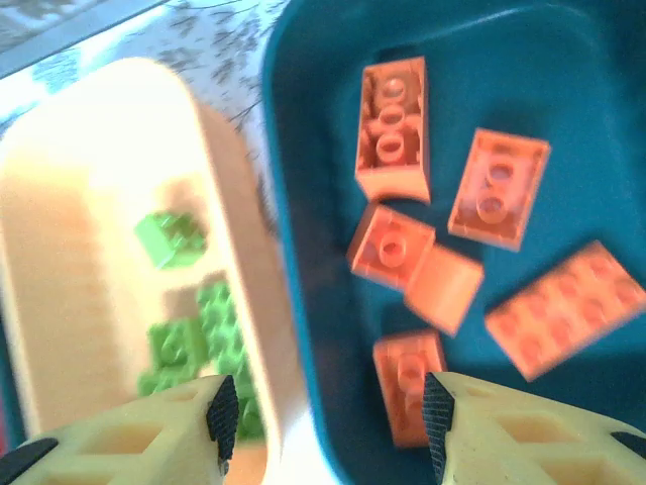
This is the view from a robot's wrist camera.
**Question:** What's the depth to the orange-red lego near x=394, y=159 in cm? Answer in a sentence.
**Answer:** Seen from the camera, the orange-red lego near x=394, y=159 lies at a depth of 18.4cm.

**Question:** Determine whether the light green lego near x=172, y=237 is narrower than 6.4cm.
**Answer:** Yes

**Question:** Find the true width of the orange-red lego near x=394, y=159. Report lengths in cm. Tell me briefly.
**Answer:** For the orange-red lego near x=394, y=159, the width is 3.2cm.

**Question:** If I drew a straight line from the orange brick near x=586, y=297 to the orange-red lego near x=394, y=159, how long would it be in cm? Answer in a sentence.
**Answer:** The orange-red lego near x=394, y=159 lies at a distance from the orange brick near x=586, y=297 of about 10.8cm.

**Question:** The orange-red lego near x=394, y=159, length end to end in cm? Answer in a sentence.
**Answer:** At full length, the orange-red lego near x=394, y=159 measures close to 6.7cm.

